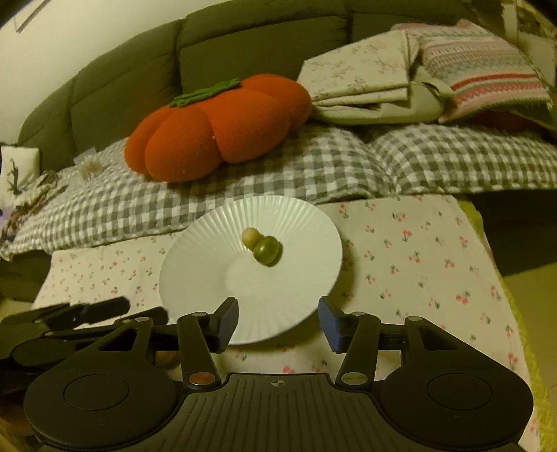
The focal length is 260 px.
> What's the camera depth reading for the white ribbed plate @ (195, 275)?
0.302 meters
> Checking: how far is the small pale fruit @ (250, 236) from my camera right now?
0.323 meters
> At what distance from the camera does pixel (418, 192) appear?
0.326 meters
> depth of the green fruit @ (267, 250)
0.303 meters
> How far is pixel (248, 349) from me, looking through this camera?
0.241 meters
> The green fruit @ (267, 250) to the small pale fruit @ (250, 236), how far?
0.034 meters
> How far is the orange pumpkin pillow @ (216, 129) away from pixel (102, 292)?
0.309 meters
